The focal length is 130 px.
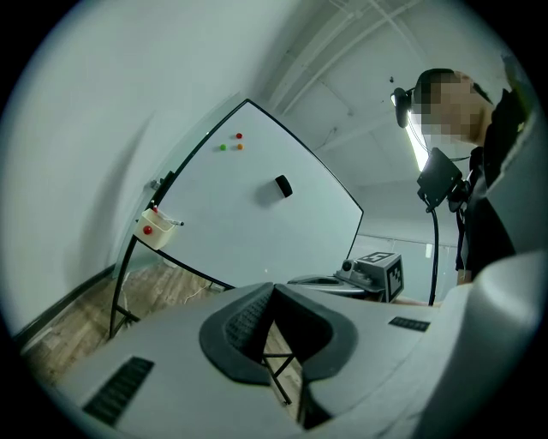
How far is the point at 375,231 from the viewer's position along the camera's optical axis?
264.7 centimetres

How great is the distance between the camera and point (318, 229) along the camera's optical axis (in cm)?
76.5

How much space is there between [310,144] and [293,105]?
102.2cm

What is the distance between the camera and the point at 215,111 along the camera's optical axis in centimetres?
109.1

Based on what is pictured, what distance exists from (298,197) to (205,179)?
472 mm

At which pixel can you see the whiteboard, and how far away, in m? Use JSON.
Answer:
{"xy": [258, 207], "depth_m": 0.608}

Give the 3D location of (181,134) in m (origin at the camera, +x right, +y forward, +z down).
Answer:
(-0.823, 0.886, -0.752)

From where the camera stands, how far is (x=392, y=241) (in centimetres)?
224.7

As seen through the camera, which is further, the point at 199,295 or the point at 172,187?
the point at 199,295

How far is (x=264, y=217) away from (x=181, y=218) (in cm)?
37.0

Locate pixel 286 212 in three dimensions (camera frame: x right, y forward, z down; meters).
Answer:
(0.067, 0.670, -0.033)

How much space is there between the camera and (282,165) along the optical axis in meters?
0.658

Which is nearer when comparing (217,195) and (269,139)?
(217,195)

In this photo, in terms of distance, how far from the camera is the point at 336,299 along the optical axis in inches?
2.84

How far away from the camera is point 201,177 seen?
503 mm

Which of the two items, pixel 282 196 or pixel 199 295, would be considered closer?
pixel 282 196

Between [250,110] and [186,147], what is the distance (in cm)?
90.7

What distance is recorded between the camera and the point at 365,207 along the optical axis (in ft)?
10.107
